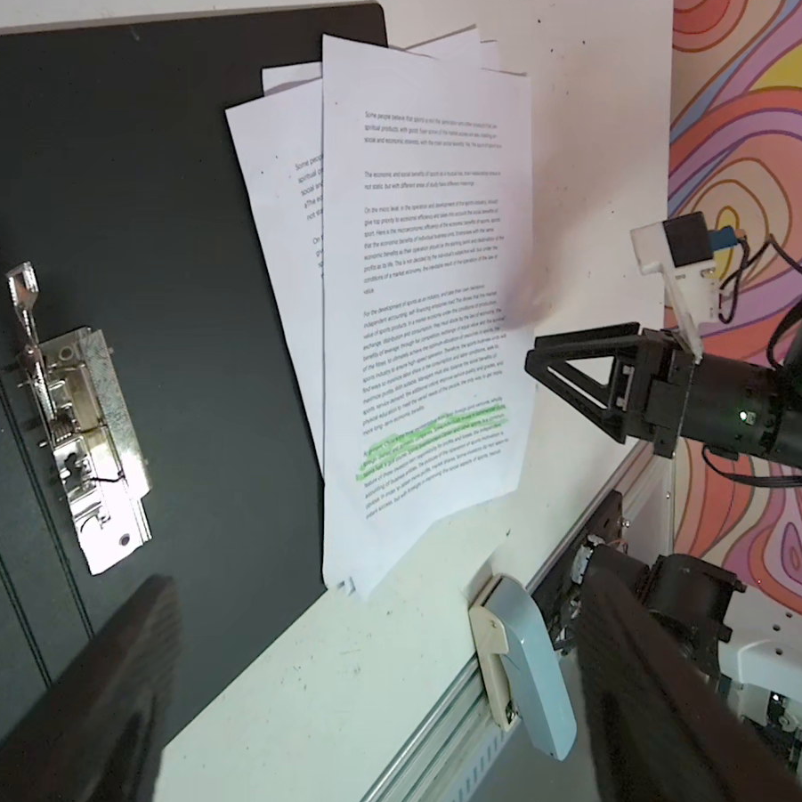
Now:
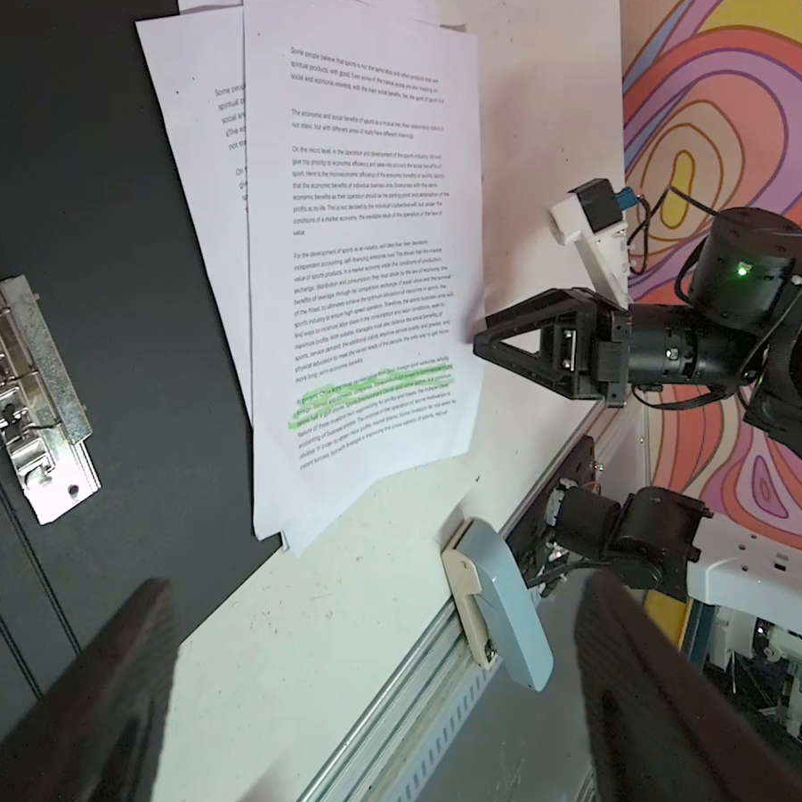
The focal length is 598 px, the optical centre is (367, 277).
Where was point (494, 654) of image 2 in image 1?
[514, 716]
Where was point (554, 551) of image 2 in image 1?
[577, 608]
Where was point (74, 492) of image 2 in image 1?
[125, 542]
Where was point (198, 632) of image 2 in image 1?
[231, 687]
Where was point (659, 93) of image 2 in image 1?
[706, 146]
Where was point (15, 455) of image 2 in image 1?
[74, 505]
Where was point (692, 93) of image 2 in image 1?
[740, 149]
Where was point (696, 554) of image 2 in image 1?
[728, 633]
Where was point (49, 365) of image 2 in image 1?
[117, 419]
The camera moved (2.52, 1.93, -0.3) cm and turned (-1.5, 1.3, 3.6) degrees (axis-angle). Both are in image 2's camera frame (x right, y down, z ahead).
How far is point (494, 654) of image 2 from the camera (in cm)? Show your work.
In image 1: (514, 716)
Lens distortion: small, but non-square pixels can throw off triangulation
Estimated depth ≈ 55.9 cm
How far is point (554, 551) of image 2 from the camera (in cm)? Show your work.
In image 1: (577, 608)
Lens distortion: small, but non-square pixels can throw off triangulation
Estimated depth ≈ 65.6 cm
